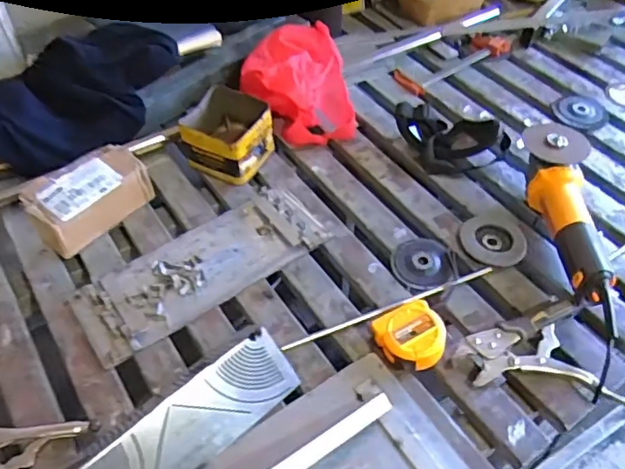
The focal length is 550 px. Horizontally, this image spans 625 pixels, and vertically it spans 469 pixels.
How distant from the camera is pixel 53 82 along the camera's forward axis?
87.6cm

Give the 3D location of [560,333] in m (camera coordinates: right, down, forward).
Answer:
(0.321, 0.128, 0.717)

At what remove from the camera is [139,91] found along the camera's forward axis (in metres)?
0.93

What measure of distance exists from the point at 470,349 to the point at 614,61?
0.74m

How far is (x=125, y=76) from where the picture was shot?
0.88 metres

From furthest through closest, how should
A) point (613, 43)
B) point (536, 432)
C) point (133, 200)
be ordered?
point (613, 43)
point (133, 200)
point (536, 432)

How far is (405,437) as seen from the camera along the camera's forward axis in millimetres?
632

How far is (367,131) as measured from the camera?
3.252ft

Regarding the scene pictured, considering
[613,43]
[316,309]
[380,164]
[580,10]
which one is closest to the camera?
[316,309]

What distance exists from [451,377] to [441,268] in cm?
15.9

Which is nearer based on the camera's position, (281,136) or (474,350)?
(474,350)

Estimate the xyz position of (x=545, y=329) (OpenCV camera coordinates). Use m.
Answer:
(0.299, 0.123, 0.711)

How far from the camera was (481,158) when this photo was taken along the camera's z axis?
0.91 m

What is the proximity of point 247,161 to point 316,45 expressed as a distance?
10.19 inches

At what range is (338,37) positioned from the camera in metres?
1.14

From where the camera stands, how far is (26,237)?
82.9 cm

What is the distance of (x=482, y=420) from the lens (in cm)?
65.4

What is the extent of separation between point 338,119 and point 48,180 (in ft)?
1.53

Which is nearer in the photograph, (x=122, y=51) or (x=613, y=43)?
(x=122, y=51)

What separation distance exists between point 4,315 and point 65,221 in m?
0.14

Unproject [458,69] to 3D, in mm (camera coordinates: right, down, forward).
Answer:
(284, -320, 1072)

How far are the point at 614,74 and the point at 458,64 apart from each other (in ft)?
0.99

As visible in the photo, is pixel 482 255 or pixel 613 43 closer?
pixel 482 255
